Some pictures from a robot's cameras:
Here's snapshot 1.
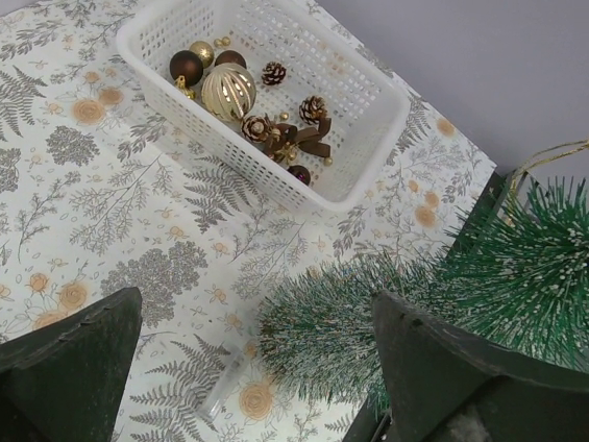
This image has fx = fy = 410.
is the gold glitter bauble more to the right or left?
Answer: left
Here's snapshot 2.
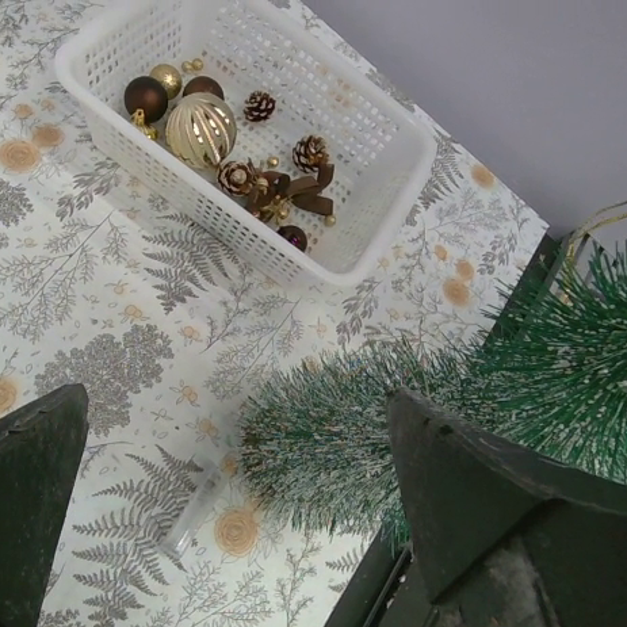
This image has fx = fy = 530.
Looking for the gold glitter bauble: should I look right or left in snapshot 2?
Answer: left
